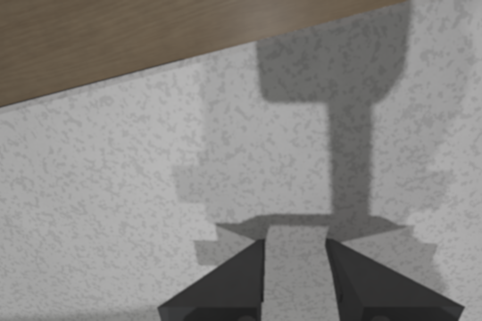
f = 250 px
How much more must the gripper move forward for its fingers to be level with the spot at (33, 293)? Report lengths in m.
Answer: 0.006 metres
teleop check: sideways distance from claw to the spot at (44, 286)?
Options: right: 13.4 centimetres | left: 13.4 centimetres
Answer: left: 13.4 centimetres
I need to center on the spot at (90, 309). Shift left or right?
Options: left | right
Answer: left
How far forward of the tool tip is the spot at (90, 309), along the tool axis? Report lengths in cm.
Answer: 0.5 centimetres
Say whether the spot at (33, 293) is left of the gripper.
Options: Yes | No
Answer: Yes
